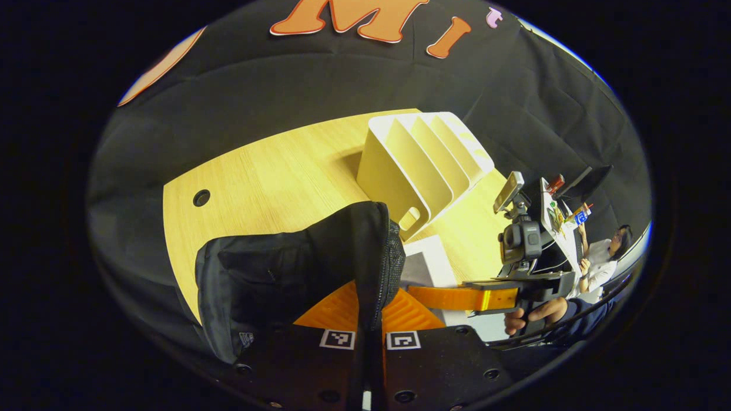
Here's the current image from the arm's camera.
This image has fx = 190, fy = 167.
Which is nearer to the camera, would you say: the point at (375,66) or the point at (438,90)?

The point at (375,66)

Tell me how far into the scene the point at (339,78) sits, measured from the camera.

~440 mm

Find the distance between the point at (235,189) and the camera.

~412 mm

